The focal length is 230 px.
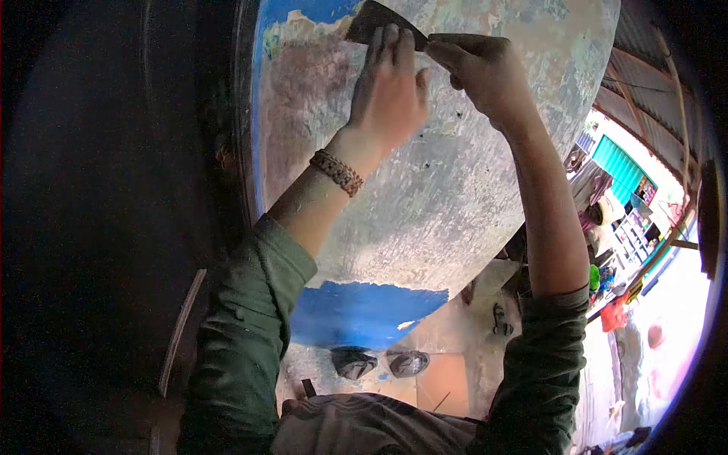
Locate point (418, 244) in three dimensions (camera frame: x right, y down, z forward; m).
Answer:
(0.140, 0.059, 0.536)

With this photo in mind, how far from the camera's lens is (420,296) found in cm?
70.7

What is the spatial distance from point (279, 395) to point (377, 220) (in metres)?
1.189

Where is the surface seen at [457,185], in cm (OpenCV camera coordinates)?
(18.7, -6.5, 41.3)

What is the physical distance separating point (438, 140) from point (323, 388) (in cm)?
129.5

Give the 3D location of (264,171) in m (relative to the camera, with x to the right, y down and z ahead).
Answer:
(-0.174, -0.089, 0.400)

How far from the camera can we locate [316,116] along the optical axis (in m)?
0.331

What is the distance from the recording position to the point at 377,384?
3.649ft

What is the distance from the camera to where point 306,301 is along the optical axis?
0.786m

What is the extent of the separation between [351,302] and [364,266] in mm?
221

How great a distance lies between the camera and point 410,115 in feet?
0.684

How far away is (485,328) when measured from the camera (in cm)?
149.4

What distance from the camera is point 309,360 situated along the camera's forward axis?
1.157 metres

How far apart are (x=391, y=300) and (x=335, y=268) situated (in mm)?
245

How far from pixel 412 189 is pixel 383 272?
0.274 metres

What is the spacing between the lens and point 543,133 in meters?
0.134

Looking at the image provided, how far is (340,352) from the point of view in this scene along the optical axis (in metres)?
1.219
